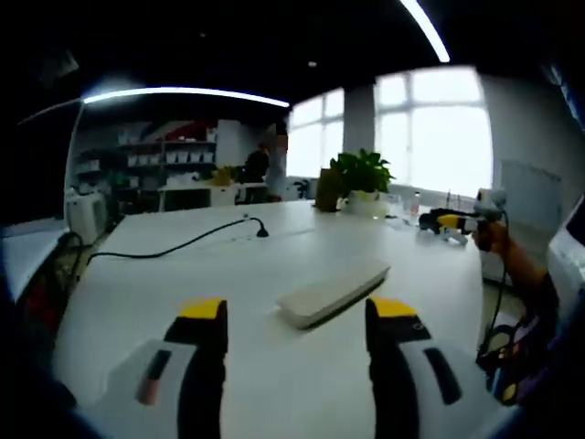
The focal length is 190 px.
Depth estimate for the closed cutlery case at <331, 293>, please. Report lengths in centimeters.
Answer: Maybe 26.0 centimeters.
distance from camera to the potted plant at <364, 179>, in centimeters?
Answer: Estimated at 99.4 centimeters.
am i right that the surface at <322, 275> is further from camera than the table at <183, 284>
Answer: yes
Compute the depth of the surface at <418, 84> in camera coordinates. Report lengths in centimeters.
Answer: The surface at <418, 84> sits about 183.3 centimeters away.
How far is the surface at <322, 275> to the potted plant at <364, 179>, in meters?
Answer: Approximately 0.772 meters.
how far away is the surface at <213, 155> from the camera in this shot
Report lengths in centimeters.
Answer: It's roughly 455.1 centimeters from the lens.
